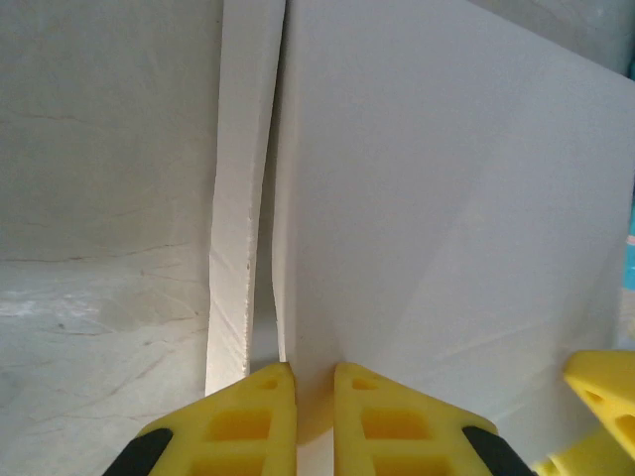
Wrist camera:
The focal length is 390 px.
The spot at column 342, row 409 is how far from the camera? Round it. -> approx. 7 cm
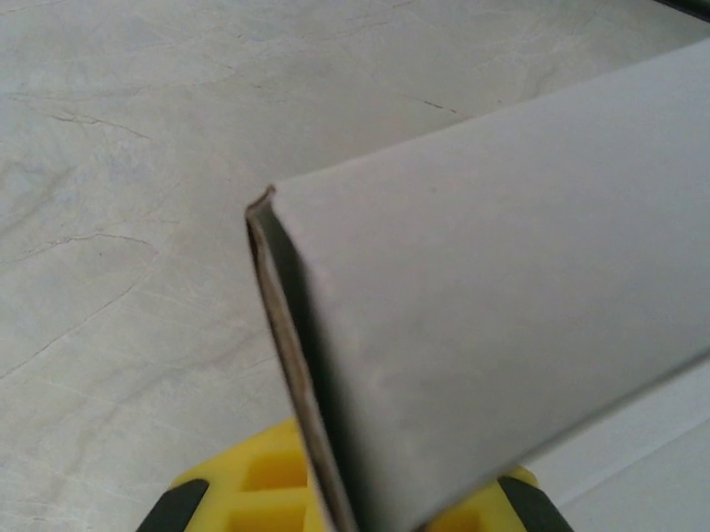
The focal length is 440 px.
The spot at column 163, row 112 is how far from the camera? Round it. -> approx. 22 cm
